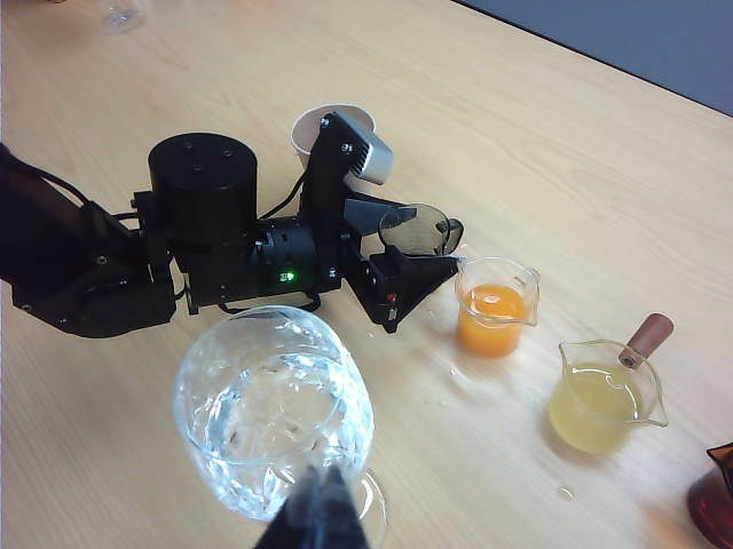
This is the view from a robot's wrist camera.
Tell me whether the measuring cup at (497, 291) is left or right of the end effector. right
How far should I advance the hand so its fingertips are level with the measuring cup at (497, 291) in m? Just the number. 0.274
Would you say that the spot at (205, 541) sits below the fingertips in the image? yes
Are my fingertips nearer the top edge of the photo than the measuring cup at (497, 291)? no
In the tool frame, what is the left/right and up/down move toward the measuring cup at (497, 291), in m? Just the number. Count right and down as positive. [0.099, 0.140]
